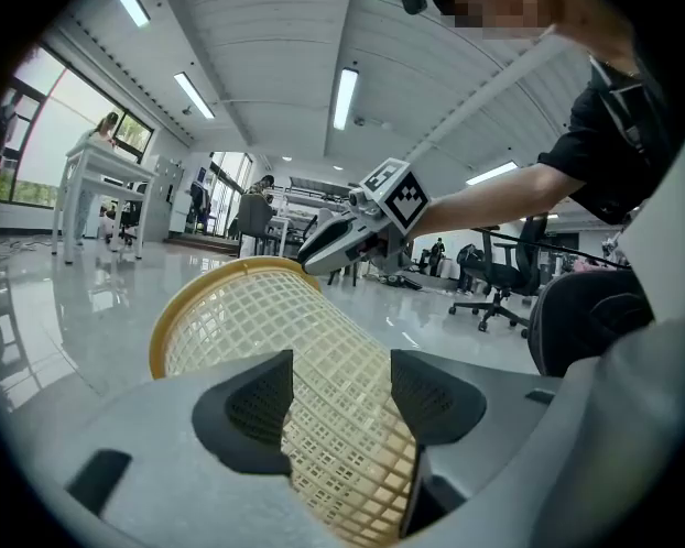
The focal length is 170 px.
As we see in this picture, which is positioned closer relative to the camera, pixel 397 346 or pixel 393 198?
pixel 393 198

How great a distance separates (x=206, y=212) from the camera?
4035 millimetres

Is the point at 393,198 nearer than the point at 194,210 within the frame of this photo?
Yes

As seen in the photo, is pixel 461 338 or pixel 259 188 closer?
pixel 461 338

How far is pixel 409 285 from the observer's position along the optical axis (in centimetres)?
272.7

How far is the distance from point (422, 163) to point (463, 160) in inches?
36.80

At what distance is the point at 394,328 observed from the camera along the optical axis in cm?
79.9

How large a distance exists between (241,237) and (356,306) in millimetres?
1579

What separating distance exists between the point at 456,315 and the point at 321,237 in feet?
4.943

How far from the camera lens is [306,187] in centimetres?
356.6

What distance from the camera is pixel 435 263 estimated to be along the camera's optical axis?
5.562m

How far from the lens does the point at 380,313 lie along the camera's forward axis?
41.15 inches

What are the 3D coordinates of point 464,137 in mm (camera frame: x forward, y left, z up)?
(2052, -2184, 2464)

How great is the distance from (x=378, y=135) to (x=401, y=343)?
3700 millimetres

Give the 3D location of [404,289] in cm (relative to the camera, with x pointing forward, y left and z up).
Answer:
(244.5, -94.9, -24.6)

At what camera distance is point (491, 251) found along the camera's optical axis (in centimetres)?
92.5

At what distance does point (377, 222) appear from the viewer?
20.9 cm
